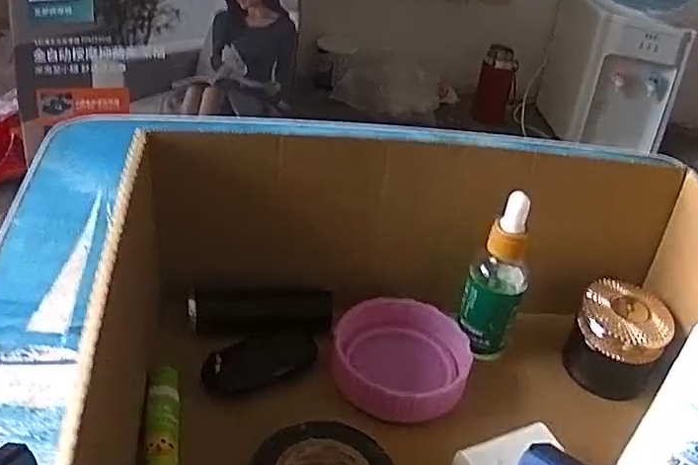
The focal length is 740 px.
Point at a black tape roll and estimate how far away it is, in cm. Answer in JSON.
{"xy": [334, 444], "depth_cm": 34.0}
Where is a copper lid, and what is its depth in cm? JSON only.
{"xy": [625, 324], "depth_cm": 37.4}
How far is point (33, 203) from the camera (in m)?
0.509
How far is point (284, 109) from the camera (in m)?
1.178
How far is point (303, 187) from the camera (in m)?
0.389
